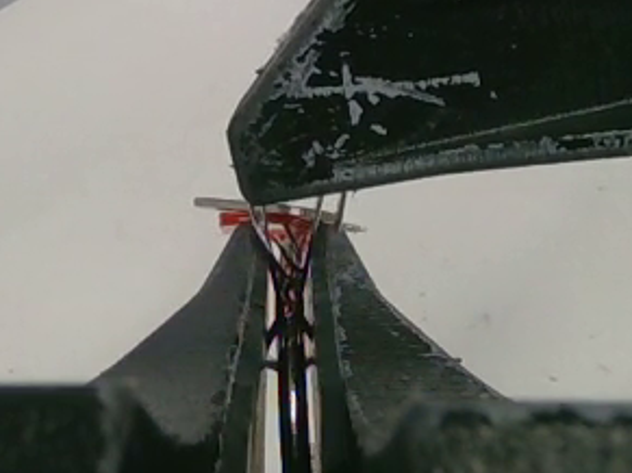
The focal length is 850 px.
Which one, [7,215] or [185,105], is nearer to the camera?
[7,215]

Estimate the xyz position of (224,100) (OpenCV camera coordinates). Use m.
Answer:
(-0.067, -0.100, 0.616)

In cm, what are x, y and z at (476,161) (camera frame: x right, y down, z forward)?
(2.2, -1.0, 11.6)

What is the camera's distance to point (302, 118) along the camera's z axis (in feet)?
0.381

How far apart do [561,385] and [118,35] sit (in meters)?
0.419

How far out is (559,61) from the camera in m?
0.110

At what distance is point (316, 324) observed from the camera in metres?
0.100

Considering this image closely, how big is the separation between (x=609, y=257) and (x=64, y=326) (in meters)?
0.333

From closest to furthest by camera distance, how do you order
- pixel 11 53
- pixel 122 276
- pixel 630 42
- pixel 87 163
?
pixel 630 42 → pixel 122 276 → pixel 87 163 → pixel 11 53

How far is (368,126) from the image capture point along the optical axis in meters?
0.116

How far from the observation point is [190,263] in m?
0.539

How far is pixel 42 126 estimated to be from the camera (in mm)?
610

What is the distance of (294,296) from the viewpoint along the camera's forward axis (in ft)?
0.365

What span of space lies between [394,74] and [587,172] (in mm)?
481

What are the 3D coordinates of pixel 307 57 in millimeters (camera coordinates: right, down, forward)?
(-1, -24, 112)

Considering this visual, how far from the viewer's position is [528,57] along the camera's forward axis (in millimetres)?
110

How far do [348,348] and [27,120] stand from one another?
0.575 meters

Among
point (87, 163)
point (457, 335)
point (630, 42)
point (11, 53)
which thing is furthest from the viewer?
point (11, 53)

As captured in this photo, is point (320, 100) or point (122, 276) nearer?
point (320, 100)

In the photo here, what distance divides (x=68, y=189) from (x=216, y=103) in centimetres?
12.2

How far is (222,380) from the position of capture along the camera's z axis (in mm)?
82

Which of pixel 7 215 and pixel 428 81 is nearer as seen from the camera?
pixel 428 81
